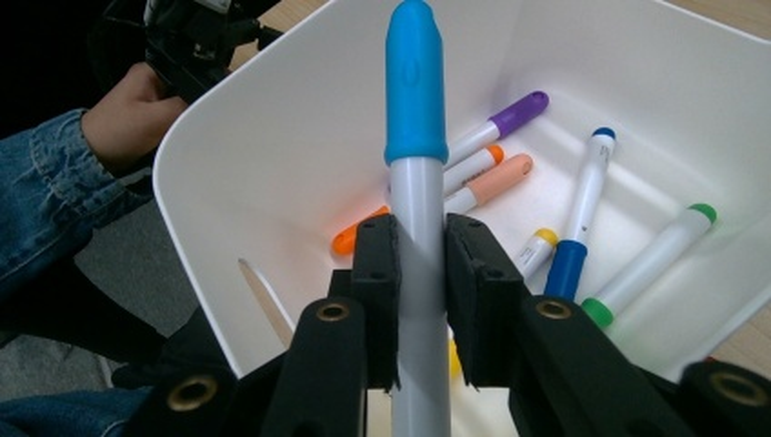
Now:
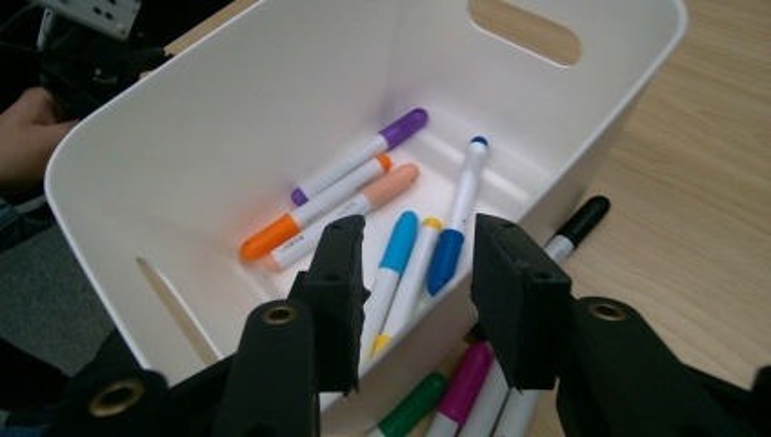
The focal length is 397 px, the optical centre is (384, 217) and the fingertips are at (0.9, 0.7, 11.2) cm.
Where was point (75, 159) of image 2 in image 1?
[181, 148]
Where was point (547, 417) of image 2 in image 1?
out of view
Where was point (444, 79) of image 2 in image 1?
[575, 57]
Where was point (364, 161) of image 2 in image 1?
[473, 151]
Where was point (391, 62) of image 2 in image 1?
[514, 38]
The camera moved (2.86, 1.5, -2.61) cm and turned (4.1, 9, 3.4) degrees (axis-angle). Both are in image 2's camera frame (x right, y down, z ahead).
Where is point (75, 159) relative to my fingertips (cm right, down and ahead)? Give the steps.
In image 1: (181, 148)
Lens distortion: small
Corrected for the turn = (181, 148) rotated by (-4.1, -9, -3.4) degrees = (94, 187)
Shift in y = 187 − 159 = 28 px
Pixels from centre = 187 − 217 = -30 px
Depth = (focal length × move down − pixels from centre × move ahead) ÷ shift = (397 × 1.5 − (-30) × (-2.61)) ÷ 28 = (595.5 − 78.3) ÷ 28 = 517.2 ÷ 28 = 18.5 cm
Right of the camera ≈ -14.6 cm
Down from the camera ≈ -2.8 cm
Offset = (right, down, depth) − fingertips = (-14.6, -2.8, 18.5) − (0.9, 0.7, 11.2) = (-15.5, -3.5, 7.3) cm
Between the fingers? no
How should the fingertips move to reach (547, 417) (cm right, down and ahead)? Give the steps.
In image 1: out of view, so can't triangulate
Estimated depth ≈ 22.7 cm
Right of the camera = (x − centre x) × depth ÷ focal length = (547 − 384) × 22.7 ÷ 397 = 9.3 cm
Down from the camera = (y − centre y) × depth ÷ focal length = (417 − 217) × 22.7 ÷ 397 = 11.4 cm
Offset = (right, down, depth) − fingertips = (9.3, 11.4, 22.7) − (0.9, 0.7, 11.2) = (8.4, 10.7, 11.5) cm
Between the fingers? no
